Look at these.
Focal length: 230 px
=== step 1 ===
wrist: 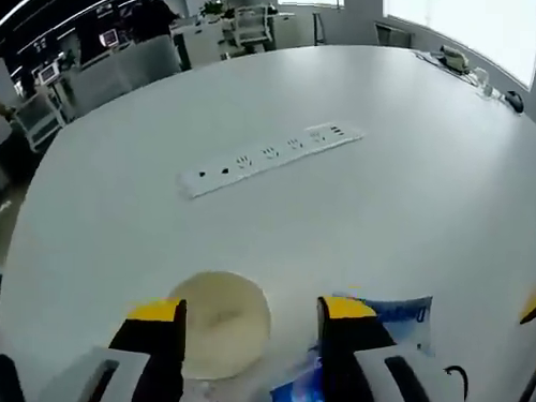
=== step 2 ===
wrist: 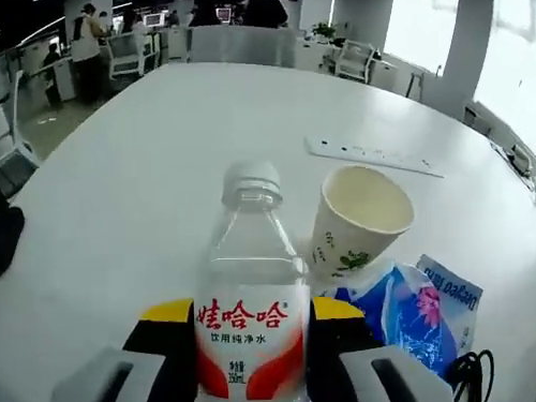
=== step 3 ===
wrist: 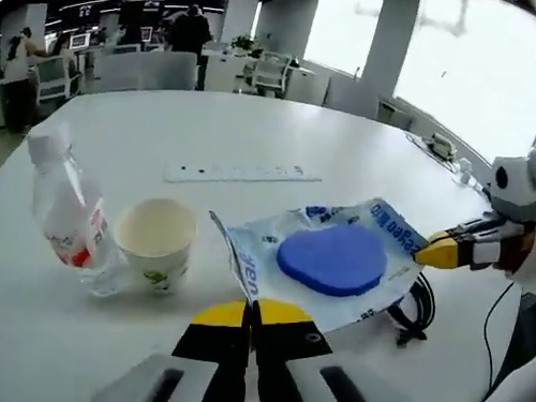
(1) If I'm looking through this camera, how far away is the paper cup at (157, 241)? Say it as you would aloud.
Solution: Seventeen centimetres
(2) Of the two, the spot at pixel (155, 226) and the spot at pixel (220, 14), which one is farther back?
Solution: The spot at pixel (220, 14)
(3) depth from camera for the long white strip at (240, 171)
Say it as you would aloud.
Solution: Forty centimetres
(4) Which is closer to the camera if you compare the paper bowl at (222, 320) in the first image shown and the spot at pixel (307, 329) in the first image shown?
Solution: The paper bowl at (222, 320) in the first image shown
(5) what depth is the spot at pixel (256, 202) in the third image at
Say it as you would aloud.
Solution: Thirty-five centimetres
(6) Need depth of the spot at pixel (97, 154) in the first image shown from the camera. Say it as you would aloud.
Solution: Thirty-eight centimetres
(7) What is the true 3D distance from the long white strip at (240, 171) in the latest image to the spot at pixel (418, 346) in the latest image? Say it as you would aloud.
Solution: Forty centimetres
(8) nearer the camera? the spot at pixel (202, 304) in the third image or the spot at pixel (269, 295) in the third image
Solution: The spot at pixel (269, 295) in the third image
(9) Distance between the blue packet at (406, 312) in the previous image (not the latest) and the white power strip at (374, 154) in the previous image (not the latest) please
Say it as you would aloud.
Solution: Twenty-nine centimetres
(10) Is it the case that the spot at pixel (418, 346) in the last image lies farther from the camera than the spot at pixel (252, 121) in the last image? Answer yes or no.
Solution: No
